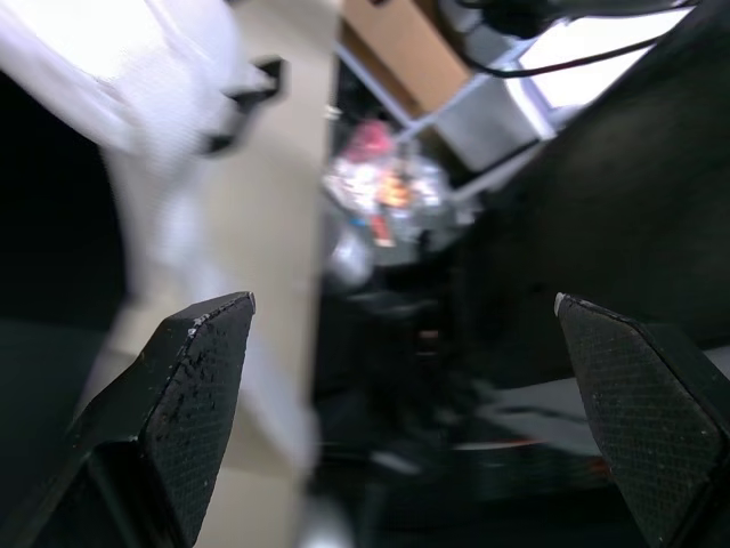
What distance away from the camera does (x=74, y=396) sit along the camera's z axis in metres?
0.115

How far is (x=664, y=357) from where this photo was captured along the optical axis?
0.069 meters

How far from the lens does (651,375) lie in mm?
70

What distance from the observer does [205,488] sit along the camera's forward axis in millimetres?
73

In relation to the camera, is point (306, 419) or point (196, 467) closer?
point (196, 467)

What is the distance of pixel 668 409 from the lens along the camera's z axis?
66 millimetres

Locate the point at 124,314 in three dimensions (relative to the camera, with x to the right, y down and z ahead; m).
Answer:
(-0.072, 0.012, 0.132)

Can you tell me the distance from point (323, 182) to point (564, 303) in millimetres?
162

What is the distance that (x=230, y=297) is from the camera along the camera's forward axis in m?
0.098

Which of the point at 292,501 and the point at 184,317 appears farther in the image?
the point at 292,501

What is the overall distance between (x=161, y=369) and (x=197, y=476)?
0.063 feet

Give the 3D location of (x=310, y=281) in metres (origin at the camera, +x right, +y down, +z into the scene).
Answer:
(-0.025, 0.003, 0.204)

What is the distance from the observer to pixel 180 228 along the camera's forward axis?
15.4cm

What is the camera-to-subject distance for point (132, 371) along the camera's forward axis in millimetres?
66

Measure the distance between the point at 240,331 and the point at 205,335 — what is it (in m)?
0.020

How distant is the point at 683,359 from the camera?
2.68 inches

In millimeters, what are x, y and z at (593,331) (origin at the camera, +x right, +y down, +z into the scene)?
(45, 11, 89)

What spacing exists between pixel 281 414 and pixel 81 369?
0.217 ft

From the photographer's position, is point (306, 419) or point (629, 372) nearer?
point (629, 372)

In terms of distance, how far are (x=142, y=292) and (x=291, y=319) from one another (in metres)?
0.063

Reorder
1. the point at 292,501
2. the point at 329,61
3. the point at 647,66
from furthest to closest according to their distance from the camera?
the point at 329,61 → the point at 647,66 → the point at 292,501

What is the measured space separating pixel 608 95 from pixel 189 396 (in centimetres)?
25.3

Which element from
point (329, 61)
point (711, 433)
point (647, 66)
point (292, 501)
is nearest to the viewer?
point (711, 433)
